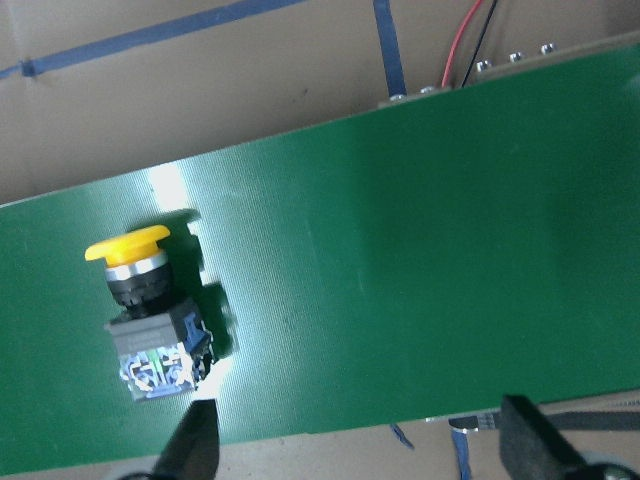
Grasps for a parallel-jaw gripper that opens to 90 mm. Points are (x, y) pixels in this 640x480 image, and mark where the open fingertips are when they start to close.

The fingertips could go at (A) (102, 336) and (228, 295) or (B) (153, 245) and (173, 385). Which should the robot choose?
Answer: A

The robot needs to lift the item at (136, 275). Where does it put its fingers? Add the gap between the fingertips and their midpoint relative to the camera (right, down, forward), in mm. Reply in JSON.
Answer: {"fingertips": [[98, 329], [231, 299]], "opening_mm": 74, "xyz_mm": [-81, 38, 236]}

